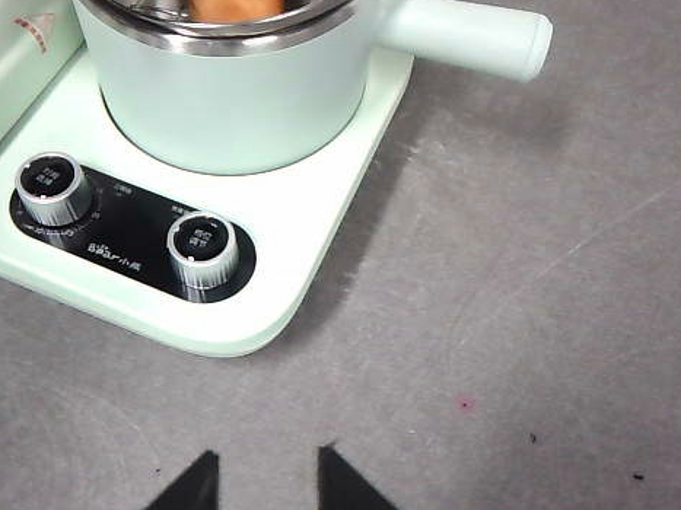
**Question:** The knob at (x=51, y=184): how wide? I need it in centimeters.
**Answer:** Around 3.3 centimeters.

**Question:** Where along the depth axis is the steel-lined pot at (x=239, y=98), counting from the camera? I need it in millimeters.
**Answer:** Around 307 millimeters.

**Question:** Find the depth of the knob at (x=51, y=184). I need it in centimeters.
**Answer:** Around 32.5 centimeters.

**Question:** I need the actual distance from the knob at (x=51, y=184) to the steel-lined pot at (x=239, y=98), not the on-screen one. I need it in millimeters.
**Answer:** Around 102 millimeters.

